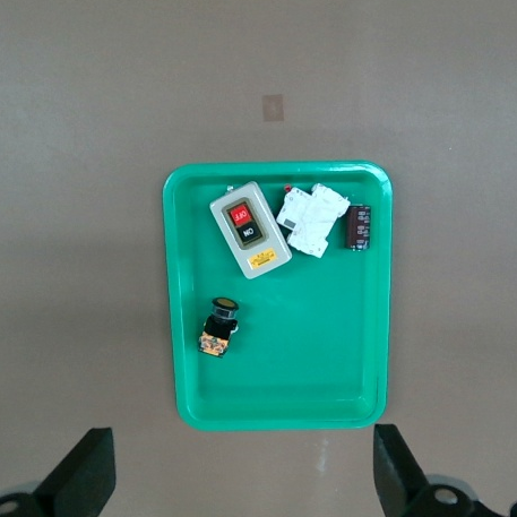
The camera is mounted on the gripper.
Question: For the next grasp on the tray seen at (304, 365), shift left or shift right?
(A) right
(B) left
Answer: A

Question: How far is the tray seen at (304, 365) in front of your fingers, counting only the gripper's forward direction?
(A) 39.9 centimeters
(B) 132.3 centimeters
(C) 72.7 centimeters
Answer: A

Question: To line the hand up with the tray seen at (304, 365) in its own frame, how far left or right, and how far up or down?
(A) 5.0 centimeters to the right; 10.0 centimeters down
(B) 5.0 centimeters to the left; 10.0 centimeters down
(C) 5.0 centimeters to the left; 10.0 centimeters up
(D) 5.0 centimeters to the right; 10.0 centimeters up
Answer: A

